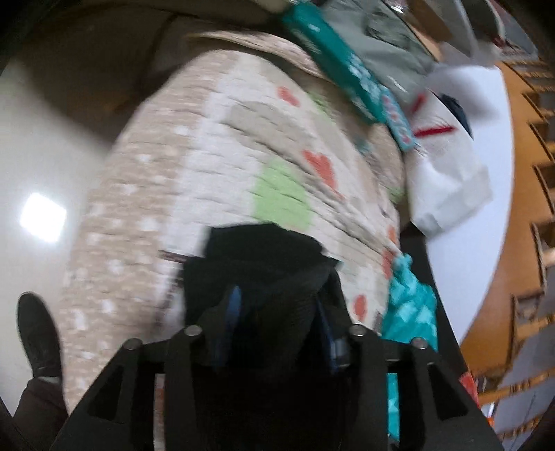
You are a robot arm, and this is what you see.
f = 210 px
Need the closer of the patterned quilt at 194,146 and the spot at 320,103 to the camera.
the patterned quilt at 194,146

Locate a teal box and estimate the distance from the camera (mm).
350,69, 302 millimetres

